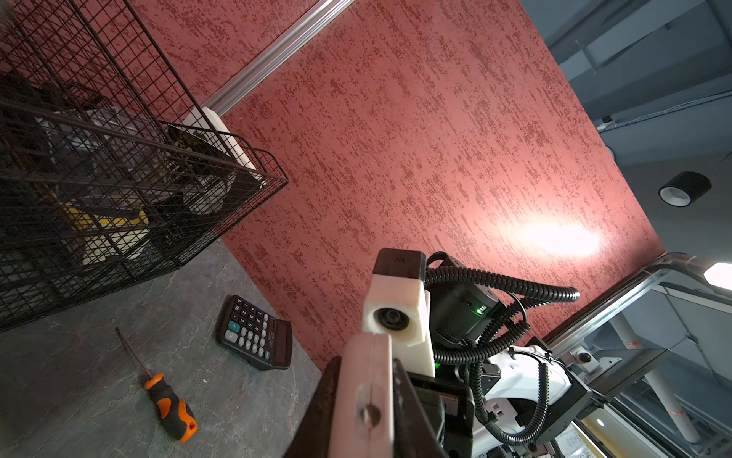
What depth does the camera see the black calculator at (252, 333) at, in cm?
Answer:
Depth: 49.8 cm.
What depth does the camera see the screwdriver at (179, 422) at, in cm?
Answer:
Depth: 29.7 cm.
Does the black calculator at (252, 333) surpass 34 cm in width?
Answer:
No.
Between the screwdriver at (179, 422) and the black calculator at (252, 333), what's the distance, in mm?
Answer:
Straight line: 203 mm.
